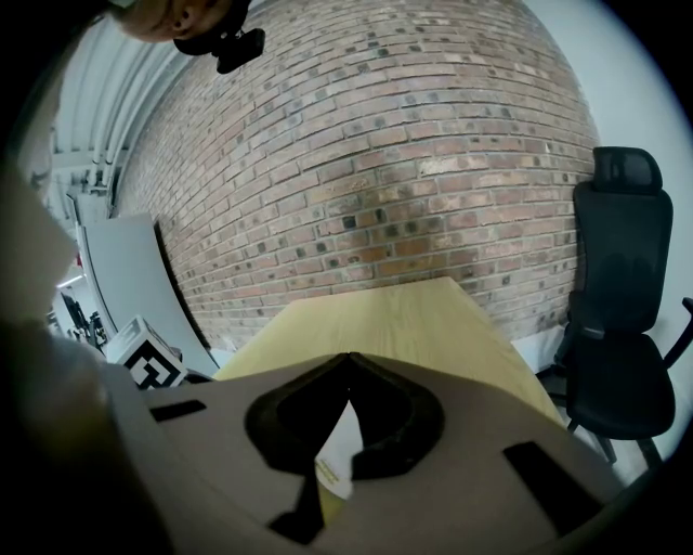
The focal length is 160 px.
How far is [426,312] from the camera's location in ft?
1.167

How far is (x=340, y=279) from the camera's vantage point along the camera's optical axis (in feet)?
1.971

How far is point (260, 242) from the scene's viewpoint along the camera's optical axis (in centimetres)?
62.2

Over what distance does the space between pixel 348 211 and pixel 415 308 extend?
0.358m

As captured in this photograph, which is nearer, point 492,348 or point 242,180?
point 492,348

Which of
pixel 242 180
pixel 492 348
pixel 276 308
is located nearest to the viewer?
pixel 492 348

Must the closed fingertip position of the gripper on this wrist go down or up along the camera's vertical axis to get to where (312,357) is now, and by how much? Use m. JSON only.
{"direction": "down", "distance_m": 0.122}

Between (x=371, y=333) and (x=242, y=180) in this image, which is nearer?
(x=371, y=333)

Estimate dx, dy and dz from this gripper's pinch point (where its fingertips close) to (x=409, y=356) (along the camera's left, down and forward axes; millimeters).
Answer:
(-113, 90, 145)

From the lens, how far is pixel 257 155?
1.649 ft

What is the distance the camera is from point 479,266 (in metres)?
0.476

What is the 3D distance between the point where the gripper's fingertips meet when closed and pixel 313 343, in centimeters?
28.5

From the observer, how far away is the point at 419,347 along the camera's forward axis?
26.3 cm

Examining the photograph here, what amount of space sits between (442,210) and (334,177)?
361 mm

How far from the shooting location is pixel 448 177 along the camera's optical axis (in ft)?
1.353

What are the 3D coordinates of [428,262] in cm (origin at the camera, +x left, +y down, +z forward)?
(-26.9, -3.3, 51.4)

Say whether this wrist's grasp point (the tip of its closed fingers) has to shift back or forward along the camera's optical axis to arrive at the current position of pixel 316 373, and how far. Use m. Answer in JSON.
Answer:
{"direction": "back", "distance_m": 0.028}

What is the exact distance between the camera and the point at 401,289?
509 millimetres

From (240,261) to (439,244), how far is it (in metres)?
0.818

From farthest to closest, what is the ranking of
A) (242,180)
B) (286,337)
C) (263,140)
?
(242,180), (263,140), (286,337)

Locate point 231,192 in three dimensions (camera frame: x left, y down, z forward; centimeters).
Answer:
(50.4, -34.7, 57.4)

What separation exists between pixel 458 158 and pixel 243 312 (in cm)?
115.3

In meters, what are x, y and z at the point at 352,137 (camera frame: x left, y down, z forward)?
(-0.014, -0.430, 0.431)

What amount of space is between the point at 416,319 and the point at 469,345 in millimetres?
131

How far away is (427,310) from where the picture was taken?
36.4 centimetres

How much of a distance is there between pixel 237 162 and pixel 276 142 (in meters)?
0.205

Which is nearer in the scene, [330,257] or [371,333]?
[371,333]
